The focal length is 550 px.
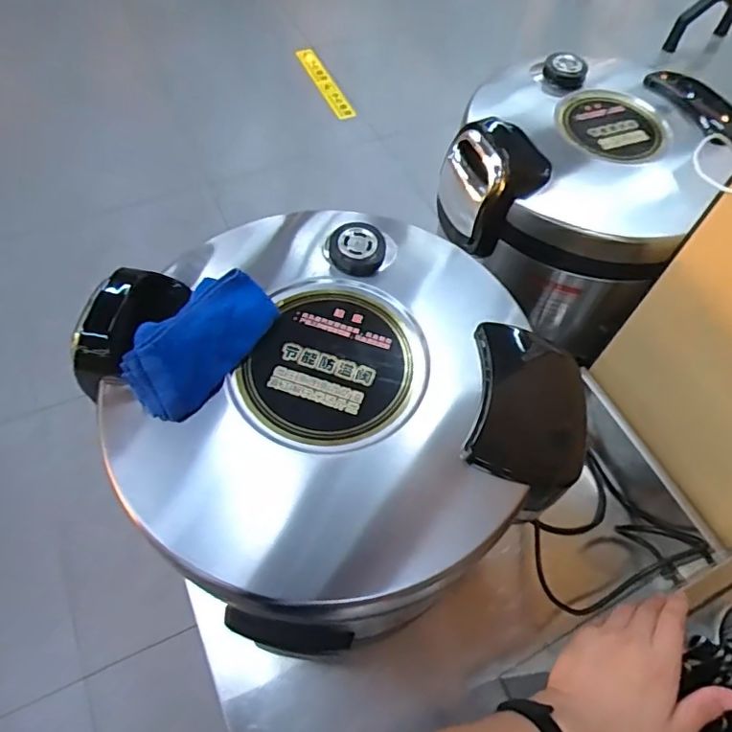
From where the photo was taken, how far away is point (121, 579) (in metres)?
1.358

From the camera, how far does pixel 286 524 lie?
2.880ft

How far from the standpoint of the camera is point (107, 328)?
49.4 cm

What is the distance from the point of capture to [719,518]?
0.710m

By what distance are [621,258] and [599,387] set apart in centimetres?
19.7

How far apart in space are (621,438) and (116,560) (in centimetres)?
118.1

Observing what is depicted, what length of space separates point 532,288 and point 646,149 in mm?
240

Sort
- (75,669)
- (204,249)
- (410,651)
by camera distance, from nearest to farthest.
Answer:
1. (410,651)
2. (204,249)
3. (75,669)

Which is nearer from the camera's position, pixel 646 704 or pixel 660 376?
pixel 646 704

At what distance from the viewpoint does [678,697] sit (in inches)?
18.12

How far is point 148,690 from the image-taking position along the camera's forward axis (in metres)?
1.334

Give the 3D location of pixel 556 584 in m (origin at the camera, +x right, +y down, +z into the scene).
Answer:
(0.291, 0.335, 0.841)

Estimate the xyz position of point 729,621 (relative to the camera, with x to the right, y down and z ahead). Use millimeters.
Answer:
(361, 253, 545)

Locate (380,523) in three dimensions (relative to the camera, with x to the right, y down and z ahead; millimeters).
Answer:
(21, 226, 789)

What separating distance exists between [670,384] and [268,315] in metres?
0.534

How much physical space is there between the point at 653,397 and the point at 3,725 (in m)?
1.473

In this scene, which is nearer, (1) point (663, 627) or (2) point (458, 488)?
(1) point (663, 627)

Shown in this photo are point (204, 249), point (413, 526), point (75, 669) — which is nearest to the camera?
point (413, 526)

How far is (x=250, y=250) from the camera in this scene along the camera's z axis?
1.068 meters

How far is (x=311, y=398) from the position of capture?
51.2 cm

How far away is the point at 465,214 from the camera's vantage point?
31.61 inches

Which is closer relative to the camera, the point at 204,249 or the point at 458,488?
the point at 458,488

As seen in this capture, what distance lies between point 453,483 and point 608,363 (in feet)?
0.931
